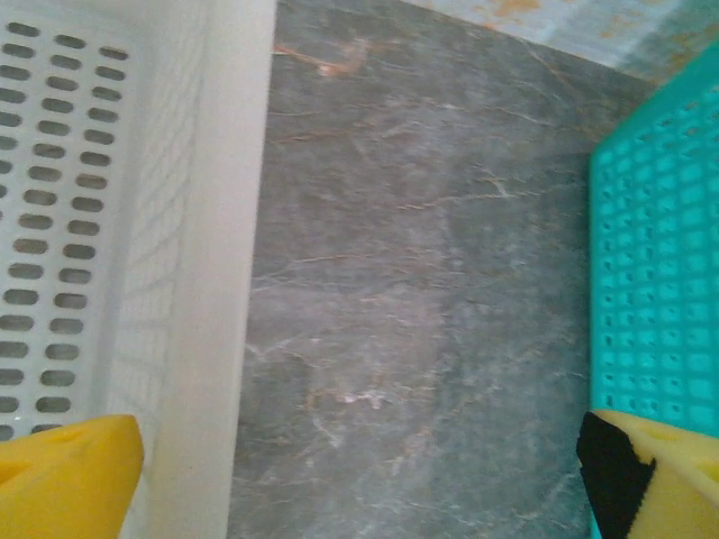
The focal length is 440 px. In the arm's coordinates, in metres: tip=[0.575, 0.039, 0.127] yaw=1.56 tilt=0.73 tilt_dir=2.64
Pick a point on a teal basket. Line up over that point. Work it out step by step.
Teal basket: at (655, 171)
Where the gripper would land: (269, 394)
Offset right in the image ~ 0.181 m
Offset up in the image ~ 0.105 m
Image right, in the arm's axes = (cos(yaw), sin(yaw)) = (cos(1.56), sin(1.56)) = (0.011, 1.000)
Image up, in the arm's axes = (-sin(yaw), cos(yaw)) = (-1.000, 0.011)
Move = offset right * image right + offset up * image up = 0.181 * (0.011, 1.000) + 0.105 * (-1.000, 0.011) = (-0.103, 0.182) m
Target = tip + move = (0.575, 0.039) + (-0.103, 0.182) = (0.472, 0.221) m
Length of the move = sqrt((-0.103)**2 + 0.182**2) = 0.209 m
Lined up before the move (within 0.02 m)? 0.209 >= 0.02, so no
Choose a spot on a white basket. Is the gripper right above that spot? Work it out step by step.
White basket: at (133, 100)
Where the gripper would land: (269, 394)
Offset right in the image ~ -0.060 m
Offset up in the image ~ 0.120 m
Image right, in the arm's axes = (cos(yaw), sin(yaw)) = (cos(1.56), sin(1.56)) = (0.011, 1.000)
Image up, in the arm's axes = (-sin(yaw), cos(yaw)) = (-1.000, 0.011)
Move = offset right * image right + offset up * image up = -0.060 * (0.011, 1.000) + 0.120 * (-1.000, 0.011) = (-0.121, -0.059) m
Target = tip + move = (0.575, 0.039) + (-0.121, -0.059) = (0.454, -0.020) m
Length of the move = sqrt((-0.121)**2 + (-0.059)**2) = 0.135 m
Lined up (within 0.02 m)? 0.135 >= 0.02, so no
